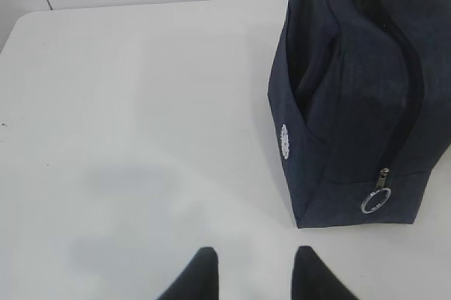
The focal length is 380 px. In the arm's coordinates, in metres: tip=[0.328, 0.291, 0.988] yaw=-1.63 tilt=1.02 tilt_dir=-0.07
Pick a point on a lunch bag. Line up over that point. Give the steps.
Lunch bag: pixel (357, 101)
Spot straight below the gripper: below the picture
Offset right in the picture ≈ 0.074 m
Offset up in the picture ≈ 0.155 m
Picture right, in the arm's axes = (cos(yaw), sin(yaw)) = (cos(-1.63), sin(-1.63)) = (-0.059, -0.998)
Picture up, in the arm's axes = (-sin(yaw), cos(yaw)) = (0.998, -0.059)
Move = offset right × picture right + offset up × picture up = 0.074 × (-0.059, -0.998) + 0.155 × (0.998, -0.059) = (0.150, -0.083) m
Target = tip + move = (0.328, 0.291) + (0.150, -0.083) = (0.478, 0.208) m
Length of the move = √(0.150² + (-0.083)²) = 0.171 m
Lined up before moving (within 0.02 m)? 0.171 ≥ 0.02, so no
